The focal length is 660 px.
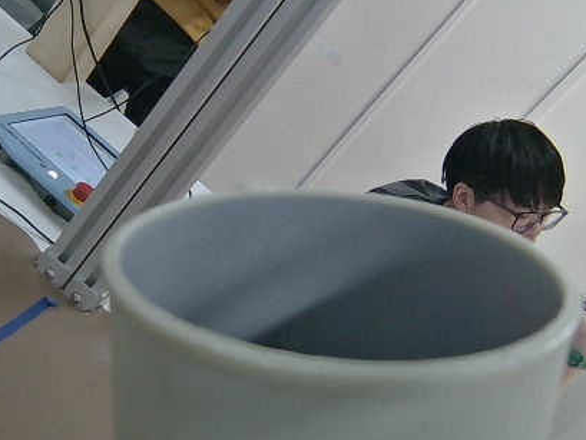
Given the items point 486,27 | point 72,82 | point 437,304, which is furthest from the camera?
point 486,27

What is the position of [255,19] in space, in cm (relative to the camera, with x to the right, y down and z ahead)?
(-2.8, -15.2, 49.9)

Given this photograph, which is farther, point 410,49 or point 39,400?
point 410,49

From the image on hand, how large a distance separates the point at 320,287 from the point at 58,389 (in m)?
0.413

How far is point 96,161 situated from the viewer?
1.006 m

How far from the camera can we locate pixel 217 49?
0.510 meters

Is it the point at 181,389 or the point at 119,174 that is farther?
the point at 119,174

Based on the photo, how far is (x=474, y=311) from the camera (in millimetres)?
142

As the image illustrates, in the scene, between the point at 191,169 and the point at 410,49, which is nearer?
the point at 191,169

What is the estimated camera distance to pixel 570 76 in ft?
7.475

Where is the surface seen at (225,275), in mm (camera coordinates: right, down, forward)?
(-16, 13, 153)

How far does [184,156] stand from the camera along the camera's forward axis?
536 mm

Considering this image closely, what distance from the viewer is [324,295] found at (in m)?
0.160

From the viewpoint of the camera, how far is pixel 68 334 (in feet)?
1.840

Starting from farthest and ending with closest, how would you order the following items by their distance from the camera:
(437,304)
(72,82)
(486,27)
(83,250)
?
(486,27)
(72,82)
(83,250)
(437,304)

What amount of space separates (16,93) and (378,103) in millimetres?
1553

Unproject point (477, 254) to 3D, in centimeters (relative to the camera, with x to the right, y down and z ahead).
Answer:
(3.8, 0.7, 14.0)

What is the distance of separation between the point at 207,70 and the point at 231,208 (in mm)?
388

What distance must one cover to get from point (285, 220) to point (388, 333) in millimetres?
36

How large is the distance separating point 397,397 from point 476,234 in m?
0.058

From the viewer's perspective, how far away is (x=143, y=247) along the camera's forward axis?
0.434 ft

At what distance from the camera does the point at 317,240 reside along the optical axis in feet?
0.511

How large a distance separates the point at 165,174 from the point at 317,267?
40.4cm
